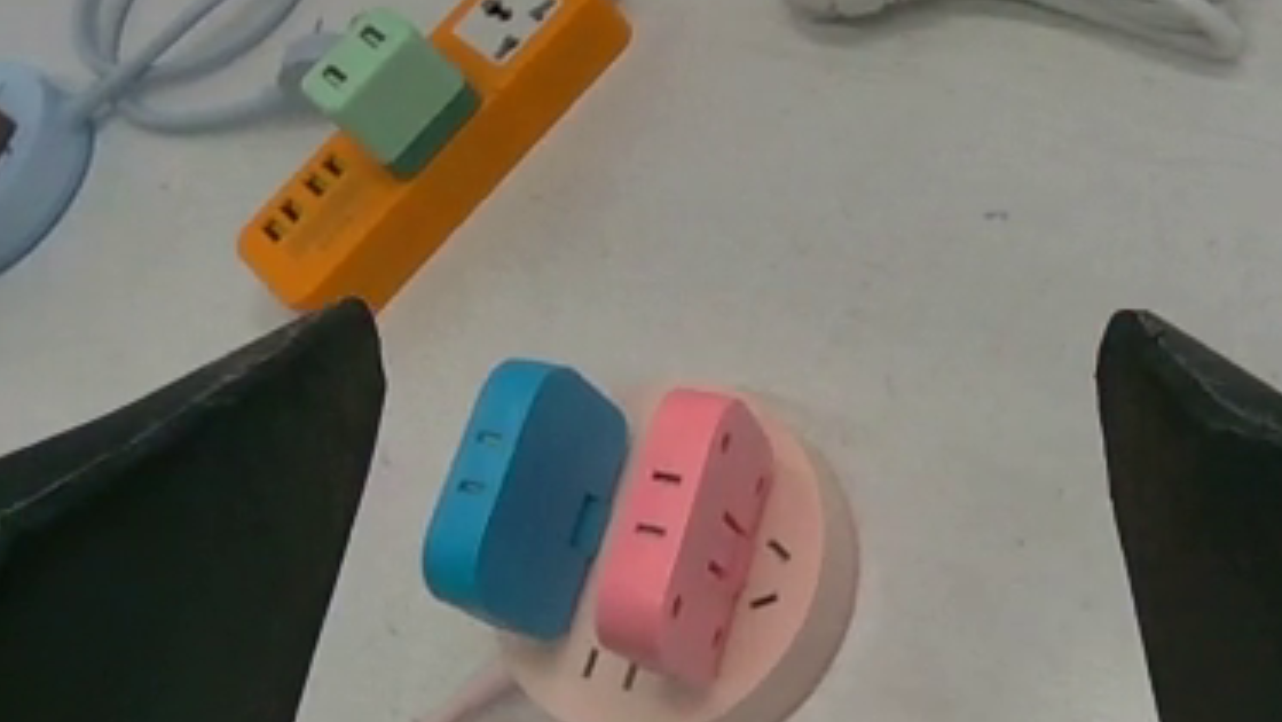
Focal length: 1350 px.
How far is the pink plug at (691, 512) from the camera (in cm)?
30.6
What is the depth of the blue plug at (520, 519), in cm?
33.1
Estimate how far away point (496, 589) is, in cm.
32.8
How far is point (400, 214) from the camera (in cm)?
47.0
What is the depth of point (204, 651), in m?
0.107
